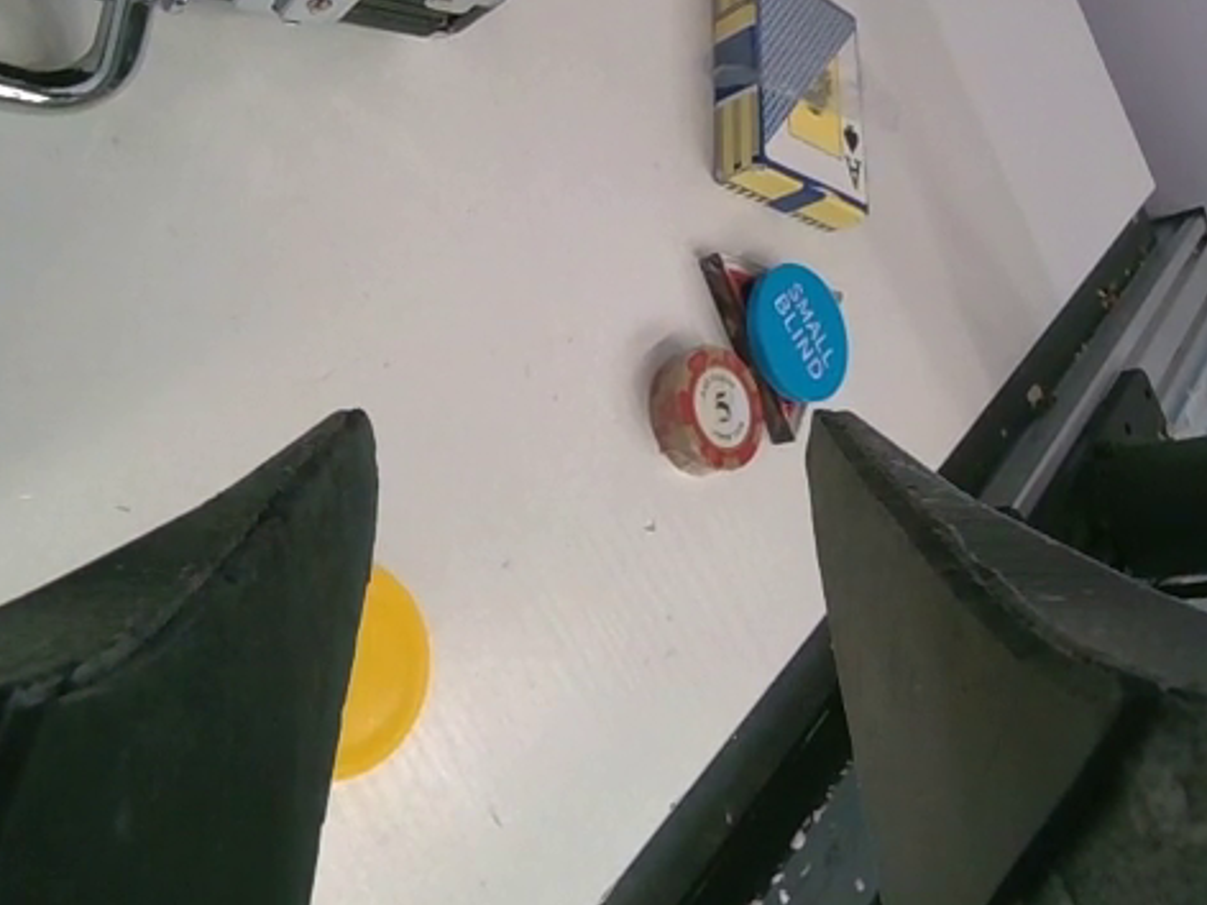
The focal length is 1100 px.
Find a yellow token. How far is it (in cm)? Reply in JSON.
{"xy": [392, 668], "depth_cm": 26.4}
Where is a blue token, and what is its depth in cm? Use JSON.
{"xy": [799, 323], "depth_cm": 38.7}
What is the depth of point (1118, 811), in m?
0.060
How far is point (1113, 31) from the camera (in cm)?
73.1
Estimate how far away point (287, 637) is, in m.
0.104
